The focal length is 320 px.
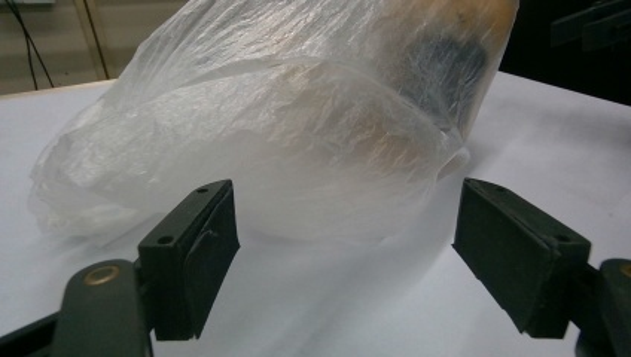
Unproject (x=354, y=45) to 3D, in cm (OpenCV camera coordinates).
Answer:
(1.9, -6.6, 15.9)

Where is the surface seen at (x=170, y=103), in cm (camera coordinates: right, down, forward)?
(-5.5, -2.9, 12.3)

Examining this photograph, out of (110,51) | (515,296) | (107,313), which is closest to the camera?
(107,313)

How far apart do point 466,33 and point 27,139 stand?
1.182 ft

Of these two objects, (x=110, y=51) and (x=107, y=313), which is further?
(x=110, y=51)

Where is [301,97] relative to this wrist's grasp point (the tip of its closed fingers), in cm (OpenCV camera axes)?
(-1.6, -4.2, 2.2)

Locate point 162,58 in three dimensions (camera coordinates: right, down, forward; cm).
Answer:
(-8.4, -6.6, 17.7)

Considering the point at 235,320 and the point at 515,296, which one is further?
the point at 235,320

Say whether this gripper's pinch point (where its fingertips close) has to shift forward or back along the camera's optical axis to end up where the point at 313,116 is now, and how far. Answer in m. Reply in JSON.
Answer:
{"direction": "forward", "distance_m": 0.025}

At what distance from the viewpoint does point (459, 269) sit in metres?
0.204

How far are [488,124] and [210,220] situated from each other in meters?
0.391

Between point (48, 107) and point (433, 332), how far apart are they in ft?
1.300

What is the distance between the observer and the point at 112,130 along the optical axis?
0.113 m

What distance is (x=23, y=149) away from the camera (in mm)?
265

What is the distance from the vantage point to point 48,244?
0.191m

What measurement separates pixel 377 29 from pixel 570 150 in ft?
1.002

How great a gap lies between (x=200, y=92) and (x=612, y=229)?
0.302 meters

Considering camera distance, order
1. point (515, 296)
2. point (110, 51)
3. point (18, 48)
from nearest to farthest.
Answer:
1. point (515, 296)
2. point (18, 48)
3. point (110, 51)

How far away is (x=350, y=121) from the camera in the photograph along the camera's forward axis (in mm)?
147

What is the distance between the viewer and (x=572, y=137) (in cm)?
37.3

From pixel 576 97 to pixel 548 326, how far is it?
1.896 feet

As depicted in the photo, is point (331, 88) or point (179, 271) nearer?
point (179, 271)

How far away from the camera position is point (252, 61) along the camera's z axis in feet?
0.487

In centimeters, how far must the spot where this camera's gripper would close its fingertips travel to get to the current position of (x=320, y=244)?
10.4

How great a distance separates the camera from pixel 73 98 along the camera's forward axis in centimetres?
34.3

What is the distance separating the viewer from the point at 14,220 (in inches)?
8.01

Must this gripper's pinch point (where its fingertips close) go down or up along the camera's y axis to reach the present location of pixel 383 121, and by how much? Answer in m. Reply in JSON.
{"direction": "up", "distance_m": 0.035}
